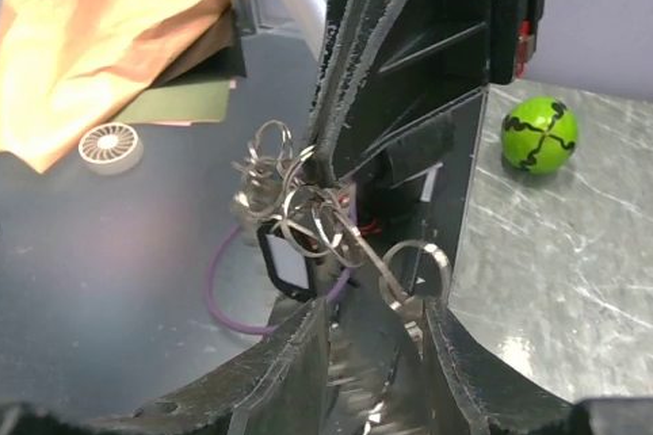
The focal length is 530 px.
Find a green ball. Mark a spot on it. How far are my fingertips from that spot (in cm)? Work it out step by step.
Where the fingertips would meet: at (372, 308), depth ≈ 14.9 cm
Green ball: at (539, 130), depth ≈ 54.4 cm
Ahead = object depth - fingertip depth = 54.4 - 14.9 = 39.5 cm
Right of the fingertips ≈ 15.6 cm
Down from the fingertips ≈ -13.3 cm
Straight-line distance = √(ahead² + right² + down²) = √(39.5² + 15.6² + (-13.3)²) = 44.5 cm
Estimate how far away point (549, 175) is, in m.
0.606
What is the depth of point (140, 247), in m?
0.520
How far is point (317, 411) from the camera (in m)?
0.132
